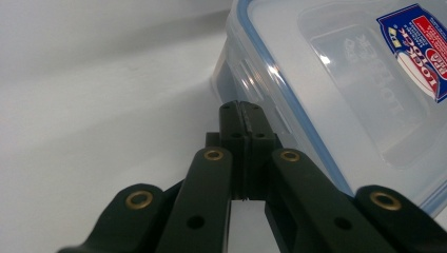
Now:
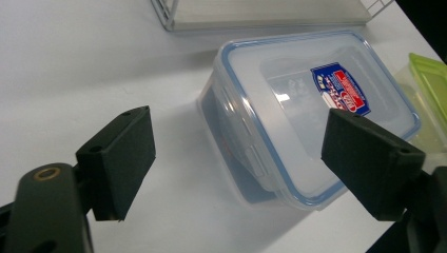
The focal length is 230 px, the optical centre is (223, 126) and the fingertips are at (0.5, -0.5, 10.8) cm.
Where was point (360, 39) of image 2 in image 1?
out of view
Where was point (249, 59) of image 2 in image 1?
[280, 11]
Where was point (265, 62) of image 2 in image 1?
[305, 14]
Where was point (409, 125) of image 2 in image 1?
out of view
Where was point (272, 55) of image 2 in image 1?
[316, 2]
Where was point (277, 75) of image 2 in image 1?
[325, 32]
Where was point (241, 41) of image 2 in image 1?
out of view
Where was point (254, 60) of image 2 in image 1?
[289, 12]
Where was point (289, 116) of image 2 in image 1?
[347, 95]
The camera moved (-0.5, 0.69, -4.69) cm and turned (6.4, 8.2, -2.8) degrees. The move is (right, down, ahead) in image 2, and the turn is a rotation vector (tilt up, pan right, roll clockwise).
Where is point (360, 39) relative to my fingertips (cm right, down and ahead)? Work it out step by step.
In image 1: out of view, so can't triangulate
Estimated depth ≈ 23.8 cm
Right of the camera ≈ 14.3 cm
Down from the camera ≈ -9.1 cm
From the fingertips = (right, down, depth) - fingertips = (14.3, -9.1, 23.8) - (0.5, -0.5, 10.8) = (13.8, -8.6, 13.0) cm
Between the fingers? no
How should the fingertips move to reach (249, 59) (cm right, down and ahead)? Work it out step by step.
In image 1: (280, 11)
Lens distortion: small
With the camera's turn undone = (280, 11) rotated by (-6.4, -8.2, 2.8) degrees = (249, 46)
Shift in y = 46 - 59 = -13 px
Pixels from centre = 46 - 126 = -80 px
Depth = (focal length × move down - pixels from centre × move ahead) / shift = (230 × 0.69 - (-80) × (-4.69)) / (-13) = (158.7 - 375.2) / (-13) = -216.5 / (-13) = 16.7 cm
Right of the camera = (x - centre x) × depth / focal length = (249 - 223) × 16.7 / 230 = 1.9 cm
Down from the camera = (y - centre y) × depth / focal length = (59 - 126) × 16.7 / 230 = -4.9 cm
From the fingertips = (right, down, depth) - fingertips = (1.9, -4.9, 16.7) - (0.5, -0.5, 10.8) = (1.4, -4.4, 5.9) cm
Between the fingers? no
